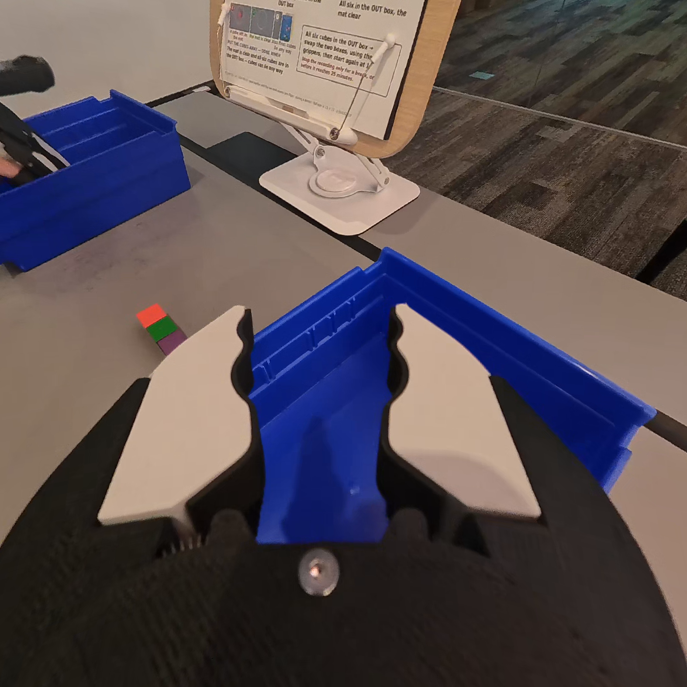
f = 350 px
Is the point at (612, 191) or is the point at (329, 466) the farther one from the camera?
The point at (612, 191).
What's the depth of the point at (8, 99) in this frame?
Roughly 195.2 cm.
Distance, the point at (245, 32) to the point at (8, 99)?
Roughly 271.9 cm.
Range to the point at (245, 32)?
Roughly 39.6 cm.
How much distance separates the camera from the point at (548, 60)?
Roughly 286.3 cm.
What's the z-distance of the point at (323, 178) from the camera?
Roughly 53.8 cm.
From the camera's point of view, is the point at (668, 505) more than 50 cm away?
No.
